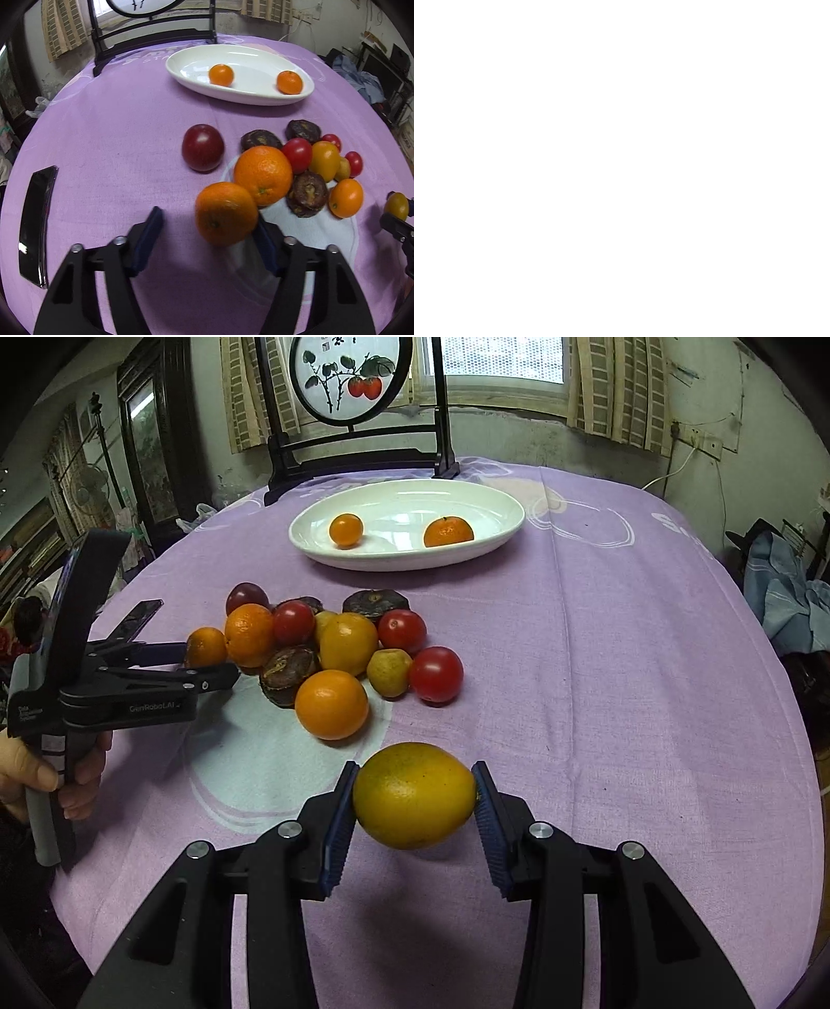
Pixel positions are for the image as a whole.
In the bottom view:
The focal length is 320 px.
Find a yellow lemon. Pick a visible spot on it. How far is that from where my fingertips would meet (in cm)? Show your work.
Where the fingertips would meet: at (419, 776), depth ~ 12.9 cm
Yellow lemon: at (414, 794), depth ~ 9.0 cm
Ahead = object depth - fingertip depth = 9.0 - 12.9 = -3.9 cm
Right of the fingertips ~ -0.2 cm
Down from the fingertips ~ -0.5 cm
Straight-line distance = sqrt(ahead**2 + right**2 + down**2) = sqrt((-3.9)**2 + (-0.2)**2 + (-0.5)**2) = 3.9 cm
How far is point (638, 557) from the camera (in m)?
0.27
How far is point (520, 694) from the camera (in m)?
0.18
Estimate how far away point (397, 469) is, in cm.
46.5
